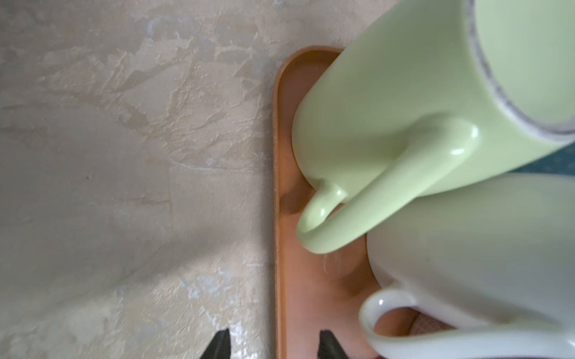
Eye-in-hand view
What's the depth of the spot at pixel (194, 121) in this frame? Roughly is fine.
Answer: approximately 6 in
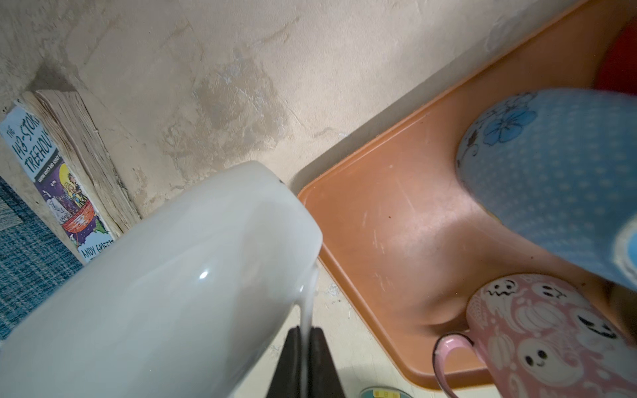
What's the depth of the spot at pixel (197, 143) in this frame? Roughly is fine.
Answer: approximately 9 in
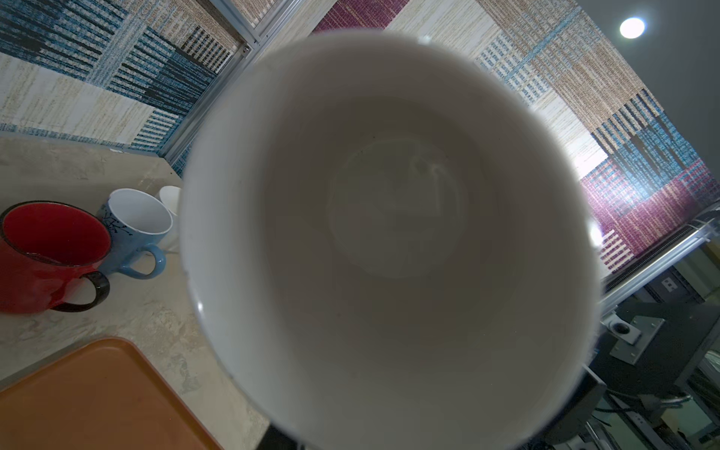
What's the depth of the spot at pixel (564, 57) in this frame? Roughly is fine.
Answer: approximately 22 in
